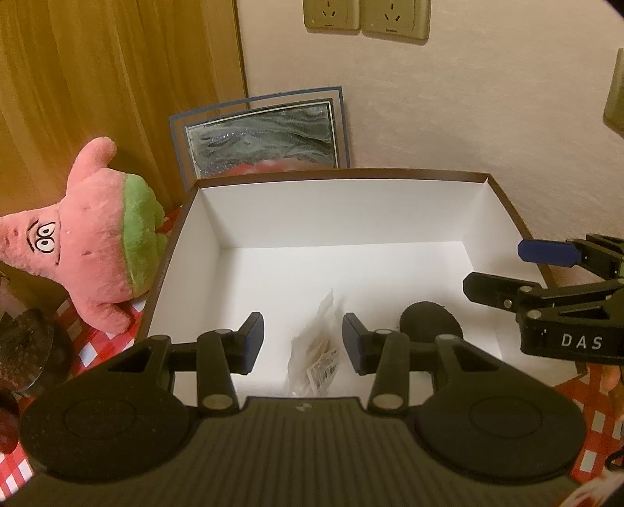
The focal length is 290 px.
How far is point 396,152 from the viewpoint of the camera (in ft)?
1.148

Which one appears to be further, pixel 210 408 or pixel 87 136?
pixel 87 136

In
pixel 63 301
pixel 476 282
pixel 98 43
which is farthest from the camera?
pixel 63 301

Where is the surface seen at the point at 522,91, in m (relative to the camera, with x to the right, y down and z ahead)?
(0.217, -0.158, 0.195)

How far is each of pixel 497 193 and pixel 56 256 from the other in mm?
485

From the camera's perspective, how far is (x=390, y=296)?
31.3 centimetres

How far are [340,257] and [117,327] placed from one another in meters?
0.288

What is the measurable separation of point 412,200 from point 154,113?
0.356 meters

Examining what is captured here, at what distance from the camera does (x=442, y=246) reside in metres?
0.337

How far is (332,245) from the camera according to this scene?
1.159 ft

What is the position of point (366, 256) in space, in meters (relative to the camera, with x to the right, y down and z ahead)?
(0.075, 0.008, 0.345)

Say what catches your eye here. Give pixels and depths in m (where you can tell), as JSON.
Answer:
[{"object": "black fuzzy ball", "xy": [429, 322]}, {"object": "brown box", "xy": [343, 174], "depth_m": 0.289}, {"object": "clear plastic bag", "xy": [320, 343]}, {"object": "dark jar", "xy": [23, 351]}, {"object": "red checked cloth", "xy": [98, 347], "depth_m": 0.282}]

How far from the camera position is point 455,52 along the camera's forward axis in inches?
8.62

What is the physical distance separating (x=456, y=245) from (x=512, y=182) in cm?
11.0

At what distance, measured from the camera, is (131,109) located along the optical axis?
30.6 centimetres

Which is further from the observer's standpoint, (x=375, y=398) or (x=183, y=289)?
(x=183, y=289)

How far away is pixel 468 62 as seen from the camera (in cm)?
21.7

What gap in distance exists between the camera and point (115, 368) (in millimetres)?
69
